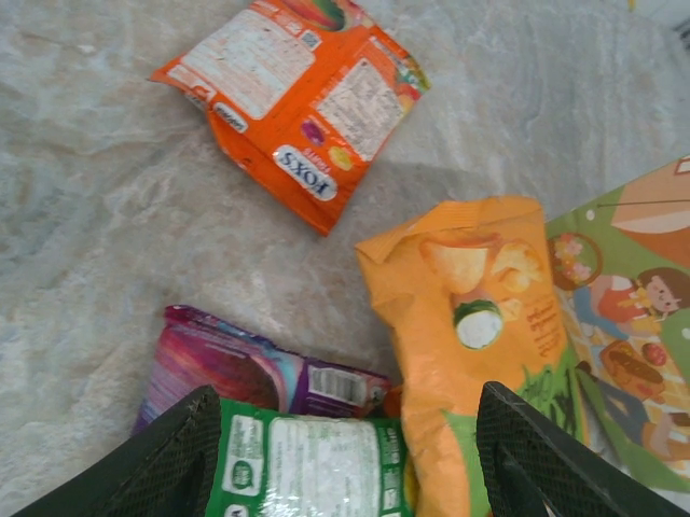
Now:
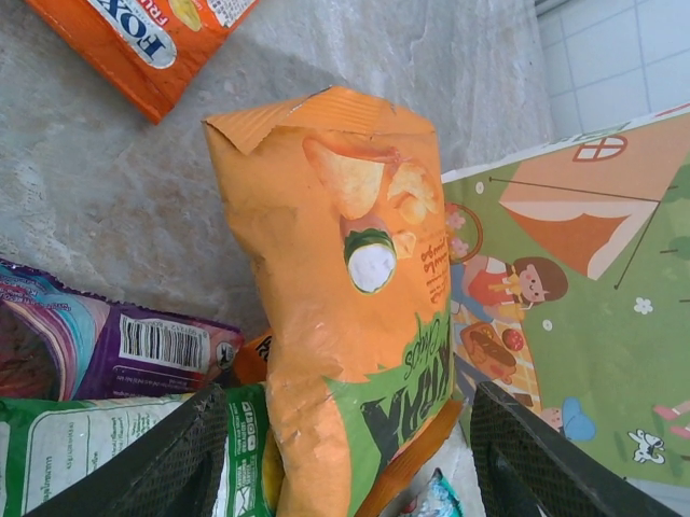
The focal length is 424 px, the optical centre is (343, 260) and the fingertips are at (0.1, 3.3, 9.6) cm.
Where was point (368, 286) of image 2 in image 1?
[475, 344]
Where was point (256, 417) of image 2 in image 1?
[398, 440]
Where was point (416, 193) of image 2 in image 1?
[519, 267]
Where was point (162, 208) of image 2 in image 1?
[331, 291]
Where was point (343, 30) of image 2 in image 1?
[460, 132]
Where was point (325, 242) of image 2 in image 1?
[437, 314]
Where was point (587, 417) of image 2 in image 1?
out of view
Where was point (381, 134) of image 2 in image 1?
[485, 223]
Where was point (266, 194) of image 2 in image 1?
[394, 286]
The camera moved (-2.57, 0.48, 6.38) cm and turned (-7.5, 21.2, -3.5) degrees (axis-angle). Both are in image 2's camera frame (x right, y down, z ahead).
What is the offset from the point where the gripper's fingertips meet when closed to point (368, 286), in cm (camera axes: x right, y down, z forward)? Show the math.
Match in image 1: (475, 344)
Lens distortion: small
With the camera's turn undone = (475, 344) rotated by (7.5, -21.2, 3.5) degrees = (310, 287)
Disparity in x = 310 - 368 = -58 px
Pixels from centre = 310 - 343 = -33 px
Depth = (focal length * move right - pixels from centre * move ahead) / disparity = (424 * (-2.57) - (-33) * 6.38) / (-58) = (-1089.68 - (-210.54)) / (-58) = -879.14 / (-58) = 15.2 cm
Right of the camera = (x - centre x) * depth / focal length = (368 - 343) * 15.2 / 424 = 0.9 cm
Down from the camera = (y - centre y) * depth / focal length = (286 - 260) * 15.2 / 424 = 0.9 cm
Offset = (right, down, depth) - fingertips = (0.9, 0.9, 15.2) - (0.1, 3.3, 9.6) = (0.8, -2.4, 5.6) cm
Is that point where the fingertips would close? no
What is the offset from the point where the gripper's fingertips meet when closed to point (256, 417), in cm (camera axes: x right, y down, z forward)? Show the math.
Match in image 1: (398, 440)
Lens distortion: small
With the camera's turn undone = (398, 440) rotated by (7.5, -21.2, 3.5) degrees = (230, 379)
Disparity in y = 379 - 417 = -38 px
Pixels from centre = 379 - 260 = 119 px
Depth = (focal length * move down - pixels from centre * move ahead) / disparity = (424 * 0.48 - 119 * 6.38) / (-38) = (203.52 - 759.22) / (-38) = -555.7 / (-38) = 14.6 cm
Right of the camera = (x - centre x) * depth / focal length = (256 - 343) * 14.6 / 424 = -3.0 cm
Down from the camera = (y - centre y) * depth / focal length = (417 - 260) * 14.6 / 424 = 5.4 cm
Offset = (right, down, depth) - fingertips = (-3.0, 5.4, 14.6) - (0.1, 3.3, 9.6) = (-3.1, 2.1, 5.0) cm
Is that point where the fingertips would close? no
